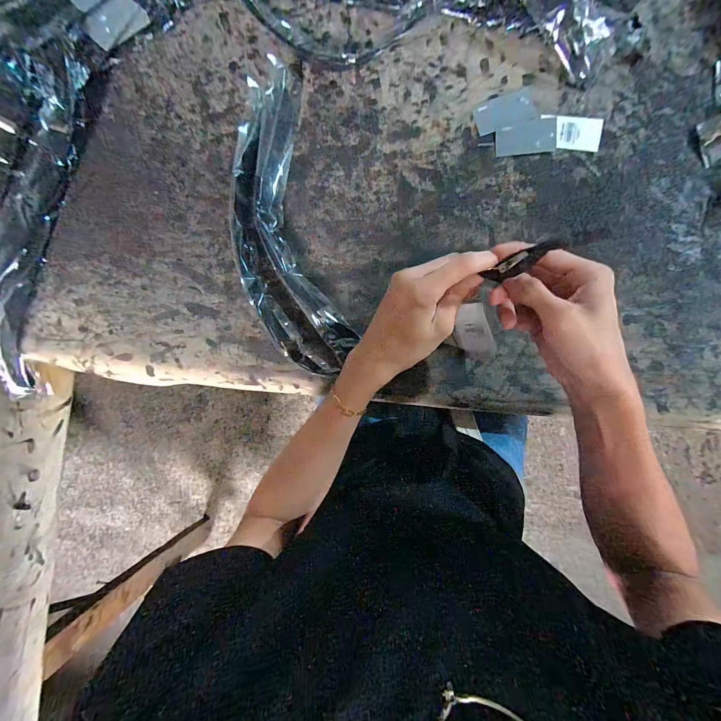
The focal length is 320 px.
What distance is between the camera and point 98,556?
1.247 metres

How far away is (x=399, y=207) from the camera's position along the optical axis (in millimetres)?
410

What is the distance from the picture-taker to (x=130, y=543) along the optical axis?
4.046ft

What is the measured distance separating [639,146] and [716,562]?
1.495m

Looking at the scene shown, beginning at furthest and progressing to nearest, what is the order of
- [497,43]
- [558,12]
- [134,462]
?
[134,462] > [497,43] > [558,12]

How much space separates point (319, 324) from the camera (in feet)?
1.281

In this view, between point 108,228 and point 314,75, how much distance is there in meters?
0.348

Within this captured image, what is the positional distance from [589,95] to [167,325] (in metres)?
0.607

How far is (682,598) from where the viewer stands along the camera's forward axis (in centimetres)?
27.3

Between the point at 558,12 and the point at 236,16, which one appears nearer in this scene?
the point at 558,12

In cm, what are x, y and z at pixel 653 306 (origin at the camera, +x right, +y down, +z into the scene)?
(35.3, -6.5, 38.3)

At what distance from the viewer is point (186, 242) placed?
0.433 metres

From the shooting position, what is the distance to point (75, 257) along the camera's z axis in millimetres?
443

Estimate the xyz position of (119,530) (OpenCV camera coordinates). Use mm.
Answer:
(-941, 663, 1241)

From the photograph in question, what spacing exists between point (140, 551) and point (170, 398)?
59.4 cm

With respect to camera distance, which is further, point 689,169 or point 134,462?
point 134,462

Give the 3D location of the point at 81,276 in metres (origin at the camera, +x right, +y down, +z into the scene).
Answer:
(-0.388, -0.116, 0.442)

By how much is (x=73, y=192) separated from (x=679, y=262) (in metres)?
0.794

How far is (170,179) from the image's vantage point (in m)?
0.436

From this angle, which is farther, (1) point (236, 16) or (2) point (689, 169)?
(1) point (236, 16)

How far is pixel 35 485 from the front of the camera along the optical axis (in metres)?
0.526

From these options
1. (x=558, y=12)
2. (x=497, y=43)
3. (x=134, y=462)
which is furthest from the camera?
(x=134, y=462)

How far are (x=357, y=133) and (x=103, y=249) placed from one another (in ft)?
1.246
